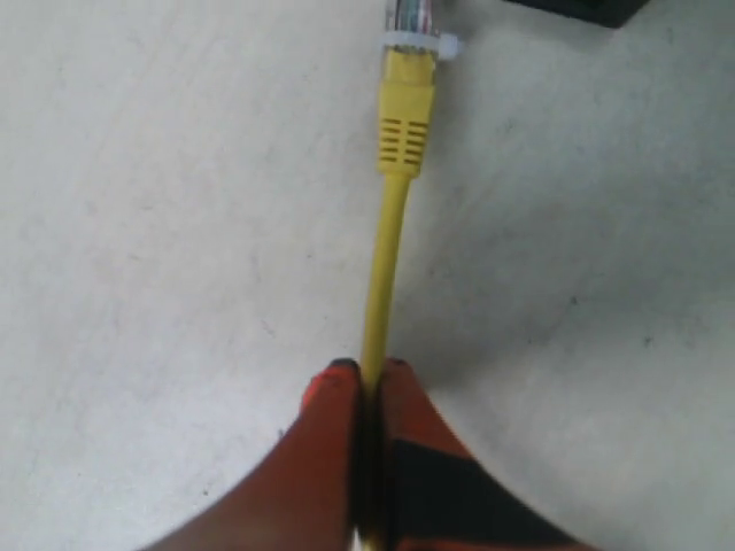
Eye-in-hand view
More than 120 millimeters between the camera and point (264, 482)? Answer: No.
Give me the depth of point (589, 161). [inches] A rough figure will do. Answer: 5 inches.
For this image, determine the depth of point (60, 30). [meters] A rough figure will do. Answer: 0.14 meters.
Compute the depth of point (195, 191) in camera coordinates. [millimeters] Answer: 138 millimeters.
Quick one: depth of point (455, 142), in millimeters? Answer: 131 millimeters.
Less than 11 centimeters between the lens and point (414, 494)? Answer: Yes.
